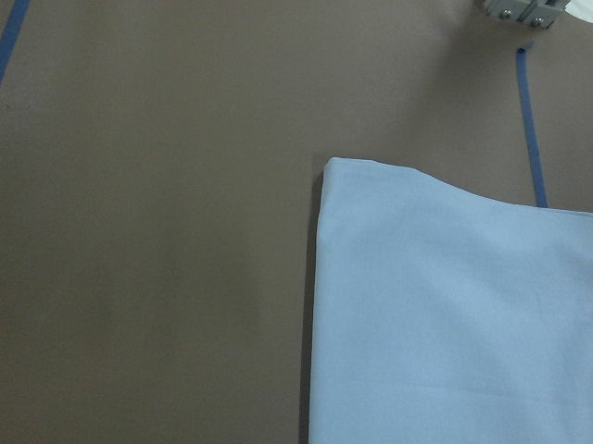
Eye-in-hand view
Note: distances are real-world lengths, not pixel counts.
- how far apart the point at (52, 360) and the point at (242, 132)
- 181 mm
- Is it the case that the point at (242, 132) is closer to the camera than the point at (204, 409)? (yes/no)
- no
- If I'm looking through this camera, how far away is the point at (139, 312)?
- 250 mm
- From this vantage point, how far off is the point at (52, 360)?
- 233 mm
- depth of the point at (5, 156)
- 264 mm
